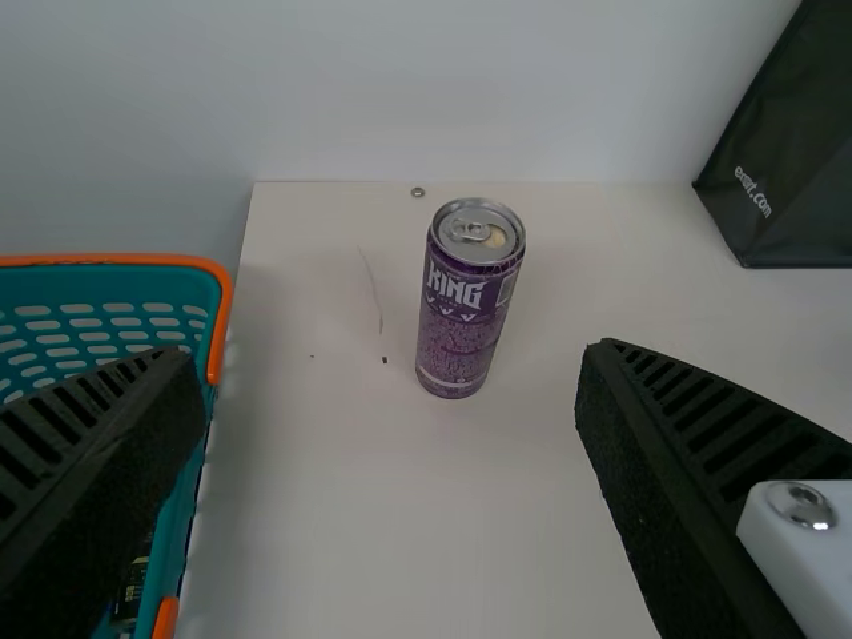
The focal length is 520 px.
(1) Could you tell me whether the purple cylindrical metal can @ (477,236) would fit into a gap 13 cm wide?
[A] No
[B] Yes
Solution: B
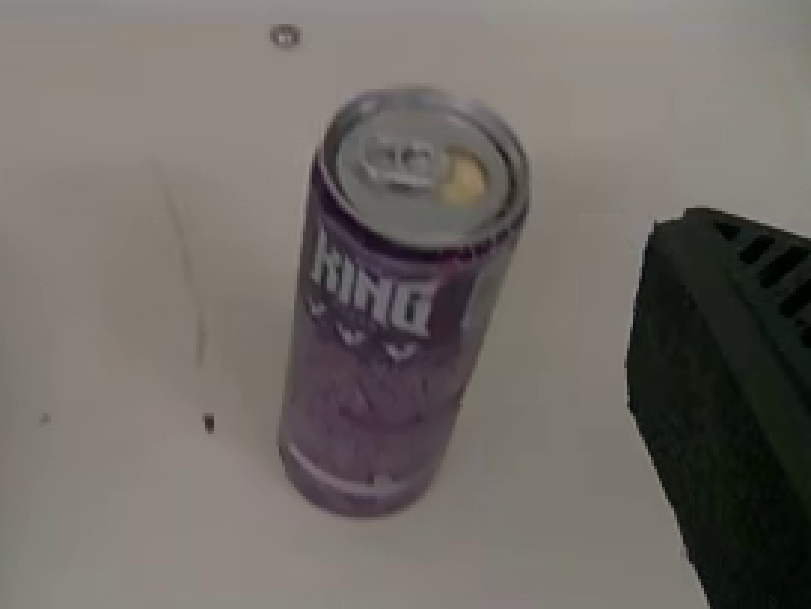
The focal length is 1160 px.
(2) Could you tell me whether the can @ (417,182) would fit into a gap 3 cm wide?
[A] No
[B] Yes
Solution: A
